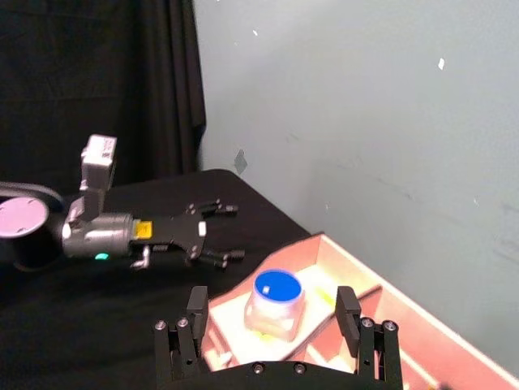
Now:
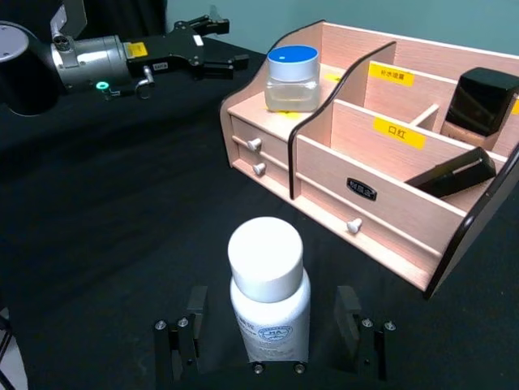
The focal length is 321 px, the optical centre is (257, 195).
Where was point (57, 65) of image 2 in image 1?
[64, 237]
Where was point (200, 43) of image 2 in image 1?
[203, 232]
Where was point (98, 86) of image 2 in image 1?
[97, 257]
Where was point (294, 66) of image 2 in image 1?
[274, 305]
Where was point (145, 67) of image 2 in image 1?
[145, 248]
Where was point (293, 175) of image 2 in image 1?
out of view
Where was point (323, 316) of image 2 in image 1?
out of view
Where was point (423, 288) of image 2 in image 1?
out of view
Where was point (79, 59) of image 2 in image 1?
[86, 236]
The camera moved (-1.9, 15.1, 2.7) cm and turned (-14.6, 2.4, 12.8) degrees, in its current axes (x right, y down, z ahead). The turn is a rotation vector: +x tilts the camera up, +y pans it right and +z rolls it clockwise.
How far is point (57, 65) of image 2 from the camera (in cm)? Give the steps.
Match in image 1: (64, 237)
Lens distortion: small
With the camera's turn undone = (64, 237) rotated by (14.6, -2.4, -12.8) degrees = (54, 199)
Parallax in y = 199 - 65 = 134 px
Pixels from centre = 199 - 195 = 4 px
Depth = (focal length * move down - pixels from centre * move ahead) / parallax = (321 * 15.1 - 4 * 2.7) / 134 = (4847.1 - 10.8) / 134 = 4836.3 / 134 = 36.1 cm
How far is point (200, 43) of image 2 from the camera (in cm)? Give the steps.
Match in image 1: (203, 232)
Lens distortion: small
With the camera's turn undone = (203, 232) rotated by (14.6, -2.4, -12.8) degrees = (190, 163)
Parallax in y = 163 - 43 = 120 px
Pixels from centre = 163 - 195 = -32 px
Depth = (focal length * move down - pixels from centre * move ahead) / parallax = (321 * 15.1 - (-32) * 2.7) / 120 = (4847.1 - (-86.4)) / 120 = 4933.5 / 120 = 41.1 cm
